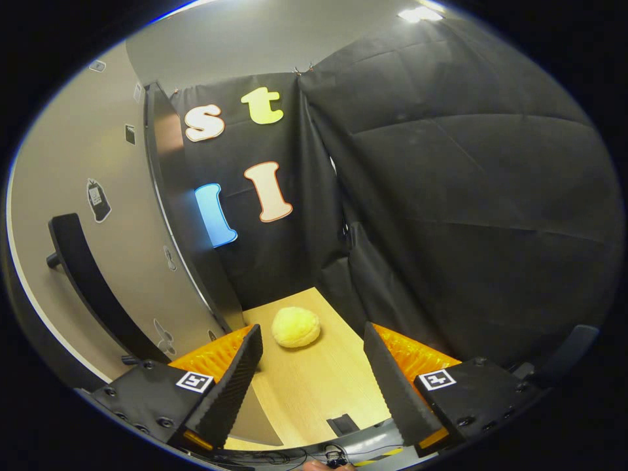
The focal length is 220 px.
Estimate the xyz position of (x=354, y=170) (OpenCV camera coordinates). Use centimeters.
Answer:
(16.1, -29.0, 77.1)

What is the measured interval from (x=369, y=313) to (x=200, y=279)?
2.636ft

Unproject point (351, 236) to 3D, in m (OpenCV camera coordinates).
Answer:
(0.172, 0.005, 0.941)

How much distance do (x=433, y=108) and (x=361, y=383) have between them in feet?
2.986

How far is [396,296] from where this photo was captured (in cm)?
80.8

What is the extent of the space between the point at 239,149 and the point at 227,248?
0.503m

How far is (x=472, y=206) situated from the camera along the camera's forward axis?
1.432 feet

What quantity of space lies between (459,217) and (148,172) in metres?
0.729

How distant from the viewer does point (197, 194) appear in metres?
0.743

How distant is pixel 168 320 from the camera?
19.9cm

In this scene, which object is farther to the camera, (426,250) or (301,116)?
(301,116)

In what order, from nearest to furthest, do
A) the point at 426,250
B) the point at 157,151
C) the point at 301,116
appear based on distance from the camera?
the point at 157,151 → the point at 426,250 → the point at 301,116

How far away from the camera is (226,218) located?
2.731ft

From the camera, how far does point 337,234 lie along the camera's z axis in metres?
0.956

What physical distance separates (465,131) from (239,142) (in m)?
0.875

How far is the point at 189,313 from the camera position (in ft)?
0.894

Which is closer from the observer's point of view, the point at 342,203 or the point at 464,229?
the point at 464,229

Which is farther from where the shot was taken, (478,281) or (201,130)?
(201,130)

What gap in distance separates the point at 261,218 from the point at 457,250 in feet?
2.560

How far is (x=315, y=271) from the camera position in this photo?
1044 mm

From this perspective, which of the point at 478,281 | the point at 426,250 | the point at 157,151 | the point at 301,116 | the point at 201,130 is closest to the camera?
the point at 157,151

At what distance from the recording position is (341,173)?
0.845 m

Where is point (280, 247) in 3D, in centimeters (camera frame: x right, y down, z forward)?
(-15.5, 6.4, 96.5)
